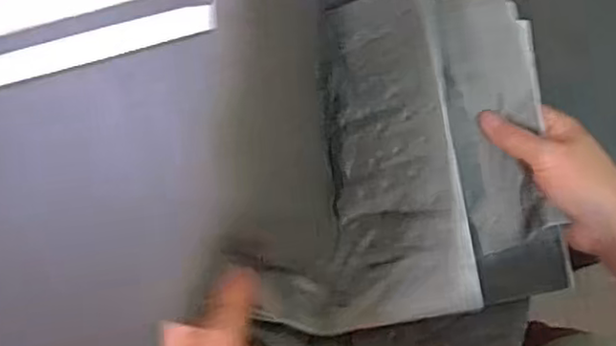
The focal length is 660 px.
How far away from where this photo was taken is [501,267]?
436mm

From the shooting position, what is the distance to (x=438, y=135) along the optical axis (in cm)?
39.2

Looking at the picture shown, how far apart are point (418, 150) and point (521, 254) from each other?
10.7 cm

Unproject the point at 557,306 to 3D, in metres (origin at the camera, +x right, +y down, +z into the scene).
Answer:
(0.312, 0.166, 0.803)

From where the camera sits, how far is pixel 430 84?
1.340ft

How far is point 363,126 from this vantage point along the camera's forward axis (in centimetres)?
43.7

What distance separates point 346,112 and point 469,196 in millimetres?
101

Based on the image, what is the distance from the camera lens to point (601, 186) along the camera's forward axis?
390 millimetres

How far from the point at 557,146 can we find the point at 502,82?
6.3 centimetres

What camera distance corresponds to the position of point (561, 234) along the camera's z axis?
0.423 m

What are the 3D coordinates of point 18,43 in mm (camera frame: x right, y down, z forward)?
(-219, -105, 558)

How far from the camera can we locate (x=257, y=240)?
1.205 ft

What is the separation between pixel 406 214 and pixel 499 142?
0.091m

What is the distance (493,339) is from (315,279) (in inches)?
5.80

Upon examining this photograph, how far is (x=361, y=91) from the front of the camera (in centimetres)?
45.1

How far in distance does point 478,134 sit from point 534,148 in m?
0.042

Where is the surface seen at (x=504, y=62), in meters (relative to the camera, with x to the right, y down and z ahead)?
(0.138, -0.077, 0.438)

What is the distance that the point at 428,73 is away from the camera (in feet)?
1.357
